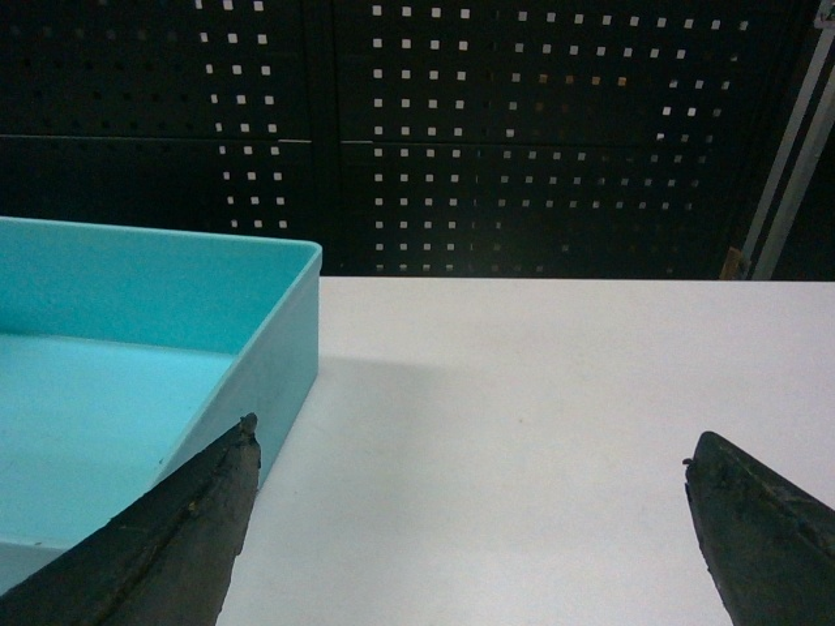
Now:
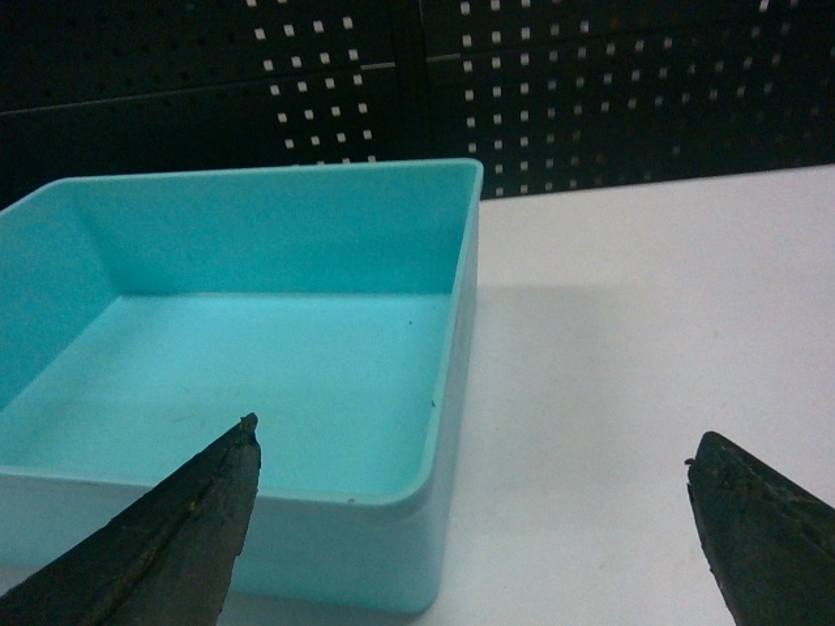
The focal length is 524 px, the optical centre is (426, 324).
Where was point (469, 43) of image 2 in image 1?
[380, 133]
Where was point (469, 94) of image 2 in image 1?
[378, 177]
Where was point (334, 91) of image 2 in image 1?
[251, 158]
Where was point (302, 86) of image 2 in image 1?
[222, 150]
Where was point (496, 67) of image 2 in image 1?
[404, 156]
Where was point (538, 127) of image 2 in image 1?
[440, 213]
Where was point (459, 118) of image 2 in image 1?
[368, 196]
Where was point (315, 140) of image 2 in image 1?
[230, 199]
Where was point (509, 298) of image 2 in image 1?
[349, 369]
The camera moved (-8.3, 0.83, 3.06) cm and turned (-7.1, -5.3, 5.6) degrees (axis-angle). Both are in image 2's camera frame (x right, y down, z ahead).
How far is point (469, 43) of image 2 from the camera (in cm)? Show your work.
Same point in image 1: (380, 133)
Lens distortion: small
Without the rotation = (380, 133) rotated by (7.1, 5.3, -5.6) degrees = (405, 60)
Shift in x = 405 - 469 = -64 px
Pixels from centre = 405 - 426 = -21 px
Depth = (focal length · move right - pixels from centre · move ahead) / shift = (524 · (-8.3) - (-21) · 3.06) / (-64) = (-4349.2 - (-64.26)) / (-64) = -4284.94 / (-64) = 67.0 cm
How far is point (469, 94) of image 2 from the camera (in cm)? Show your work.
Same point in image 1: (378, 177)
Lens distortion: small
Without the rotation = (378, 177) rotated by (7.1, 5.3, -5.6) degrees = (408, 108)
Shift in x = 408 - 469 = -61 px
Pixels from centre = 408 - 426 = -18 px
Depth = (focal length · move right - pixels from centre · move ahead) / shift = (524 · (-8.3) - (-18) · 3.06) / (-61) = (-4349.2 - (-55.08)) / (-61) = -4294.12 / (-61) = 70.4 cm
